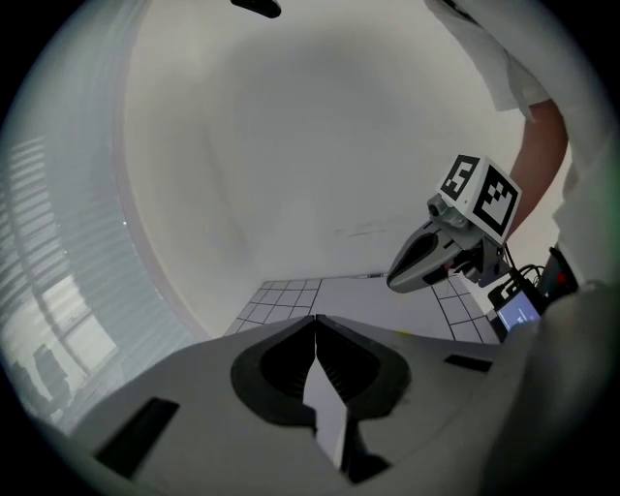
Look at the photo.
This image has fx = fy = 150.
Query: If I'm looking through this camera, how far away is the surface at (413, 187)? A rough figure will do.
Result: 30 centimeters
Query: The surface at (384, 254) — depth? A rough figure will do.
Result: 38 centimeters
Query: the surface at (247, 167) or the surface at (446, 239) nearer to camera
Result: the surface at (446, 239)
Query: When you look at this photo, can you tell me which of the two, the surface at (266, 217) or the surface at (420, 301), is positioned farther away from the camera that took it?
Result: the surface at (266, 217)
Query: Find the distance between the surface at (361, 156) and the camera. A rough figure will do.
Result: 30 centimeters
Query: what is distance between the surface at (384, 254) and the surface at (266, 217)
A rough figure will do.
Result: 35 centimeters
